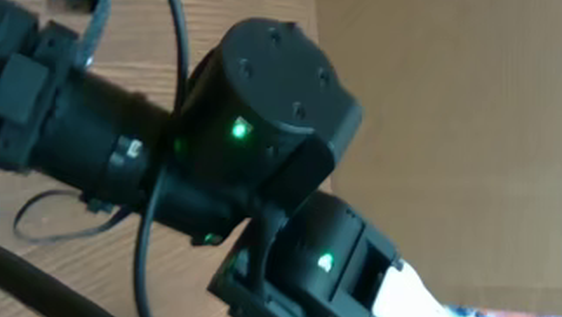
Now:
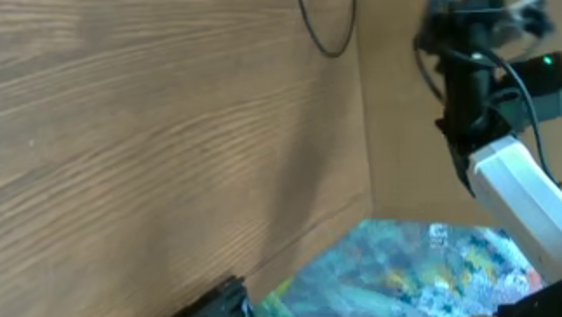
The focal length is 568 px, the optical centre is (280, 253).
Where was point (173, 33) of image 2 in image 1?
hidden
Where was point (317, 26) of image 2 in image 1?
hidden
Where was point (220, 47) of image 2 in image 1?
hidden
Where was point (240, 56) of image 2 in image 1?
hidden
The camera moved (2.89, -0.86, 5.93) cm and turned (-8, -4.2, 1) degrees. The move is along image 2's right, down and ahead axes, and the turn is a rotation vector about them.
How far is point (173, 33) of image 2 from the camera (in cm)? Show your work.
Match in image 1: hidden, so can't triangulate
Depth by eye ≈ 60.2 cm
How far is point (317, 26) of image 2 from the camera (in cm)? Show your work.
Match in image 1: hidden, so can't triangulate
Depth by eye ≈ 83.0 cm
